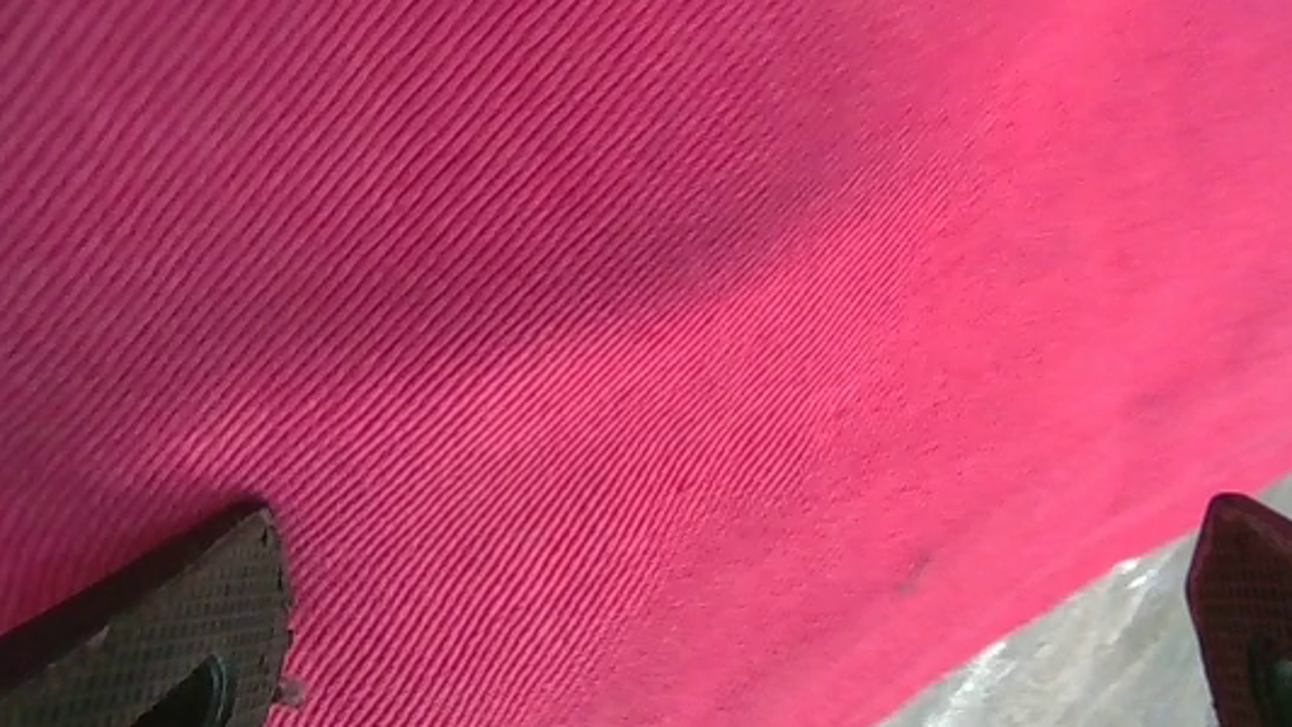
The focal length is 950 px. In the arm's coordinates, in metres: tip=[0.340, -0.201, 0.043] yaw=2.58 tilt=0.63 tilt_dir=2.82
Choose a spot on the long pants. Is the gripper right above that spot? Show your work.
Long pants: at (677, 122)
Where the gripper would land: (634, 461)
Gap right in the picture ~ 0.006 m
Gap up in the picture ~ 0.039 m
Picture right, in the arm's axes = (cos(yaw), sin(yaw)) = (cos(2.58), sin(2.58)) = (-0.846, 0.533)
Picture up, in the arm's axes = (-sin(yaw), cos(yaw)) = (-0.533, -0.846)
Move = gap right * picture right + gap up * picture up = 0.006 * (-0.846, 0.533) + 0.039 * (-0.533, -0.846) = (-0.026, -0.030) m
Target = tip + move = (0.340, -0.201) + (-0.026, -0.030) = (0.314, -0.231) m
Length of the move = sqrt((-0.026)**2 + (-0.030)**2) = 0.040 m
Lined up (within 0.02 m)? 0.040 >= 0.02, so no
